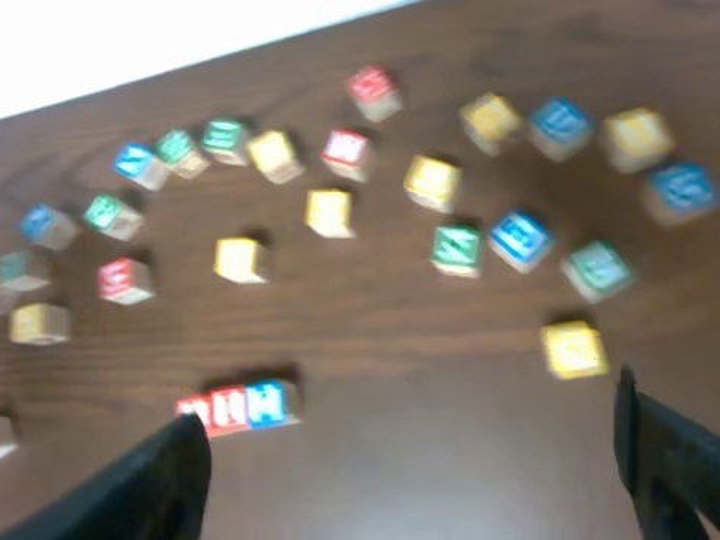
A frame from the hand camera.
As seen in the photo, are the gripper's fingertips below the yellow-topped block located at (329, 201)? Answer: Yes.
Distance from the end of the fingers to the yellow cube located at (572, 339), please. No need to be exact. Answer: 276 mm, roughly.
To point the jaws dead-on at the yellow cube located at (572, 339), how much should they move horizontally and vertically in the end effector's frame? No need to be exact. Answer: Shift 120 mm right and 117 mm down.
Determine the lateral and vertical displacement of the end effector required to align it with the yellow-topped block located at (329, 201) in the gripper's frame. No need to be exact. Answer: Shift 60 mm left and 47 mm down.
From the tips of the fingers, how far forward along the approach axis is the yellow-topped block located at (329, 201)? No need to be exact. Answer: About 318 mm along the axis.
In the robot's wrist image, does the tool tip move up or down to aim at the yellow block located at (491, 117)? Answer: Move up in the image.
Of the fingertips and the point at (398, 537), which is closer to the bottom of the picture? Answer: The point at (398, 537) is closer to the bottom edge than the fingertips.
